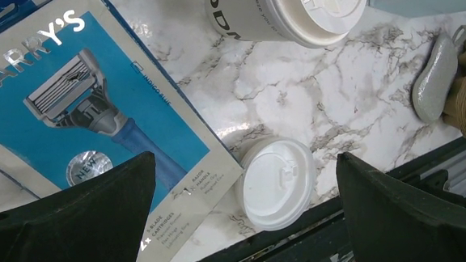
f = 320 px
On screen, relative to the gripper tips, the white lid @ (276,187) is lower.
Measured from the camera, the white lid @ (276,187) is 325mm away.
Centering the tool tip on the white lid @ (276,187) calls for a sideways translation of 24mm to the right.
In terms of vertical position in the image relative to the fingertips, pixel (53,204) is further down.
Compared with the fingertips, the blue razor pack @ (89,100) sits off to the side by 106mm to the left.
